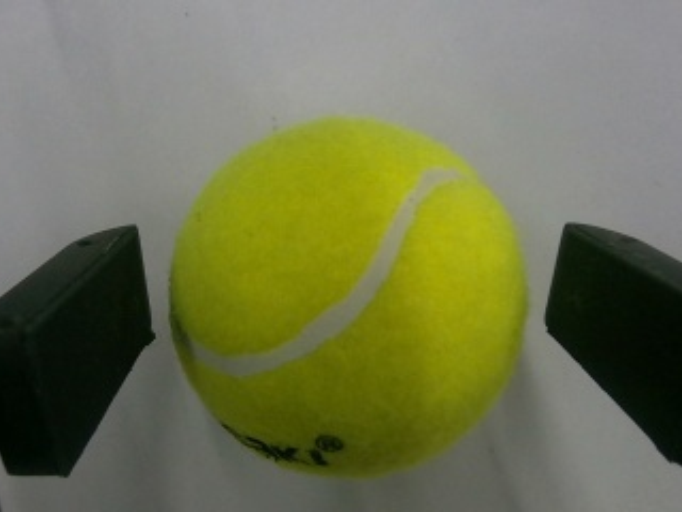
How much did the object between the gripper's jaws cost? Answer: Can't tell from the photo
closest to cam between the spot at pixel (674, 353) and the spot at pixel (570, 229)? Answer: the spot at pixel (674, 353)
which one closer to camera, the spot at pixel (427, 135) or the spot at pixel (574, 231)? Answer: the spot at pixel (574, 231)
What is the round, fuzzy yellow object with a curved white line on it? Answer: A tennis ball
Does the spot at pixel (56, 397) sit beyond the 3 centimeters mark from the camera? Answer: yes
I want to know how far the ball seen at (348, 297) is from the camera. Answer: roughly 6.8 centimeters
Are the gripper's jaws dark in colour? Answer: Yes, both jaws are dark.
